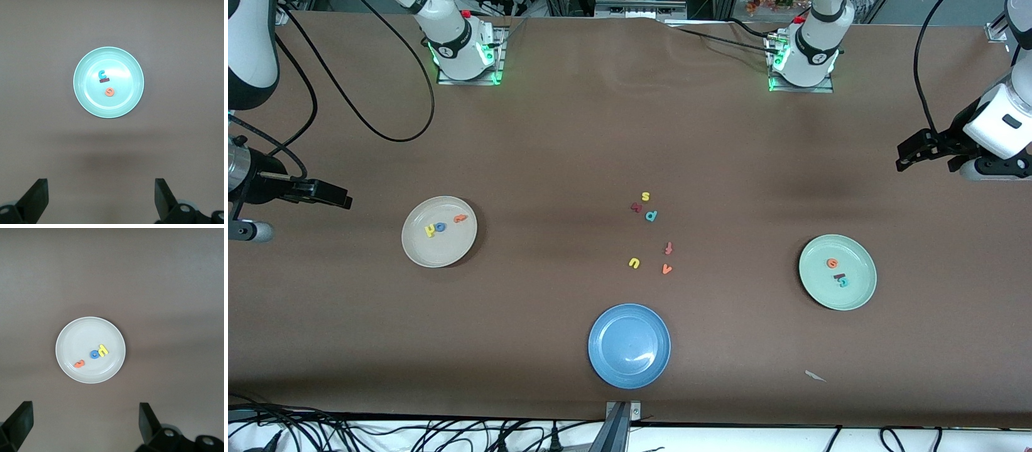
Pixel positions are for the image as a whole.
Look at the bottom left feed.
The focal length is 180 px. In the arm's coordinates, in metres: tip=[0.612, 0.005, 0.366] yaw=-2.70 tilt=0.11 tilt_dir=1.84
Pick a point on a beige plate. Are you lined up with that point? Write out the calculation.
Beige plate: at (67, 364)
Spot straight below the gripper: (96, 333)
Error right in the image ≈ -0.090 m
Error up in the image ≈ -0.090 m
Image right, in the arm's axes = (cos(yaw), sin(yaw)) = (cos(-2.70), sin(-2.70)) = (-0.904, -0.427)
Image up, in the arm's axes = (-sin(yaw), cos(yaw)) = (0.427, -0.904)
Move = error right · image right + error up · image up = -0.090 · (-0.904, -0.427) + (-0.090) · (0.427, -0.904) = (0.043, 0.120) m
Goal = tip + move = (0.612, 0.005) + (0.043, 0.120) = (0.655, 0.125) m
Distance to move = √(0.043² + 0.120²) = 0.127 m
Lined up (within 0.02 m)? 0.127 ≥ 0.02, so no
